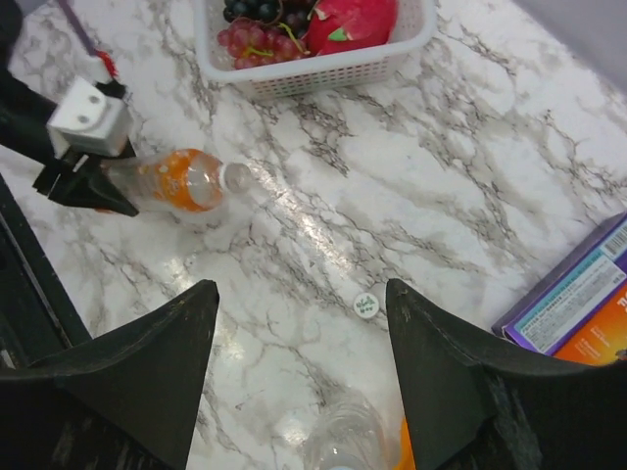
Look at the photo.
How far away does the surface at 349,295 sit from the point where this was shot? Around 45.1 centimeters
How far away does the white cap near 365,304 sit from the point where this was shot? Around 43.5 centimeters
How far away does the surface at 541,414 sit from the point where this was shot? Around 5.1 centimeters
